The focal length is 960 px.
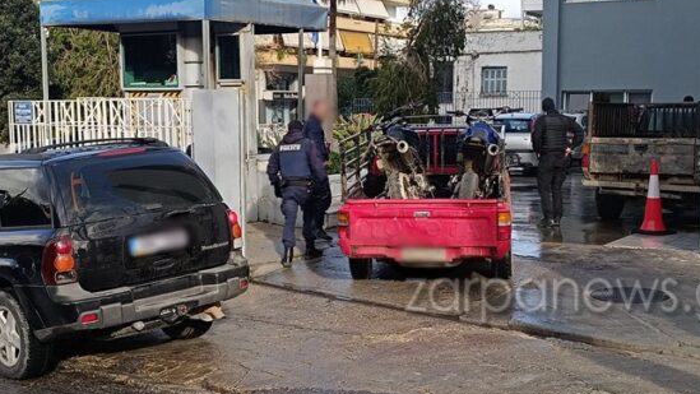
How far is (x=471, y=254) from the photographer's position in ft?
32.3

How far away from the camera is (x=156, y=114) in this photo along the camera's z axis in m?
14.2

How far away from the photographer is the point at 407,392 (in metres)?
6.73

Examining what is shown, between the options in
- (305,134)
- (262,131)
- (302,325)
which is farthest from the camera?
(262,131)

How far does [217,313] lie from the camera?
8383mm

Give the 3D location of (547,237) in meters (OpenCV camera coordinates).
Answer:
(2.82, 0.58, 13.73)

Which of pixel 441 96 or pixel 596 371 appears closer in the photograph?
pixel 596 371

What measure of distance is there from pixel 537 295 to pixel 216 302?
140 inches

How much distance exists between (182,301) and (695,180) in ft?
31.0

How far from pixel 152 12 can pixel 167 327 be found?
694 centimetres

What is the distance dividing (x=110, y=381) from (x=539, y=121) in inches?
361

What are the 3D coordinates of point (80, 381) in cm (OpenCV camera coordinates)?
(-210, 144, 738)

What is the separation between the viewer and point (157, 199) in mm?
7564

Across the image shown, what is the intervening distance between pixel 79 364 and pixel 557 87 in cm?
2468

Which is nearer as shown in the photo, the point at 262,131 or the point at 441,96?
the point at 262,131

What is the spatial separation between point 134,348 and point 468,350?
295cm

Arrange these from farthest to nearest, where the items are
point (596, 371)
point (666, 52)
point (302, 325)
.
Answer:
point (666, 52) → point (302, 325) → point (596, 371)

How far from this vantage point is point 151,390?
7.08 metres

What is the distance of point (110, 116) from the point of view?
1449 centimetres

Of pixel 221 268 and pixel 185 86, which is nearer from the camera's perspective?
pixel 221 268

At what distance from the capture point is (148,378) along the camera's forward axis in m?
7.42

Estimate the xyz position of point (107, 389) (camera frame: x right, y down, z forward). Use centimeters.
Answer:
(-183, 145, 714)

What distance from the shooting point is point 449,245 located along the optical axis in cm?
990
